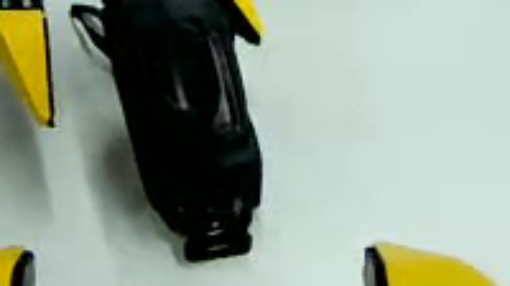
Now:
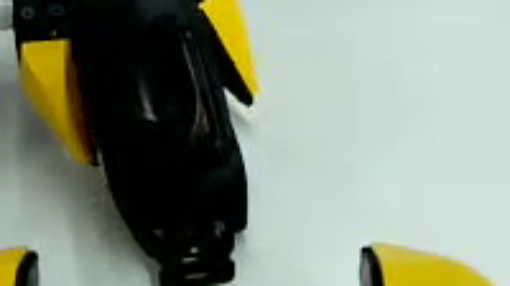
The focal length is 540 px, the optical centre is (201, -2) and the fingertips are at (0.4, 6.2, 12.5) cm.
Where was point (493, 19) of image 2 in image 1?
[481, 22]
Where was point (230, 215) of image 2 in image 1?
[248, 194]
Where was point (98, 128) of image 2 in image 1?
[129, 114]
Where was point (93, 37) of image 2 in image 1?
[125, 38]
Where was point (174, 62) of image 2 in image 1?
[201, 58]
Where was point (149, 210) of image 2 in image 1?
[172, 189]
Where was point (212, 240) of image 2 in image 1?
[231, 216]
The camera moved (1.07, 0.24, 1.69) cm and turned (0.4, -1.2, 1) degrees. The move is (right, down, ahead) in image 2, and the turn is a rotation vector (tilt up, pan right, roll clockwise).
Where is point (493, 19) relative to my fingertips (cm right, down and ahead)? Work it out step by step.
Same point in image 1: (481, 22)
Lens distortion: too large to triangulate
Depth by eye ≈ 26.8 cm
Right of the camera ≈ 16.2 cm
Down from the camera ≈ 1.1 cm
From the fingertips = (right, down, depth) - fingertips = (16.2, 1.1, 26.8) - (0.4, 6.2, 12.5) = (15.8, -5.1, 14.3) cm
Between the fingers? no
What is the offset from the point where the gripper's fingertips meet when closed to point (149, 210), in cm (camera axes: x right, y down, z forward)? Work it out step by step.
Same point in image 1: (172, 189)
Lens distortion: large, but it has little effect on this depth
Without the rotation = (172, 189) rotated by (-0.4, 1.2, -1) degrees = (187, 193)
Parallax in x = 187 - 149 = 38 px
Pixels from centre = 187 - 201 = -14 px
Depth = (focal length × move right - pixels from centre × move ahead) / parallax = (540 × 1.07 - (-14) × 1.69) / 38 = (577.8 - (-23.66)) / 38 = 601.46 / 38 = 15.8 cm
Right of the camera ≈ -1.6 cm
Down from the camera ≈ 6.6 cm
From the fingertips = (right, down, depth) - fingertips = (-1.6, 6.6, 15.8) - (0.4, 6.2, 12.5) = (-2.0, 0.4, 3.3) cm
Between the fingers? no
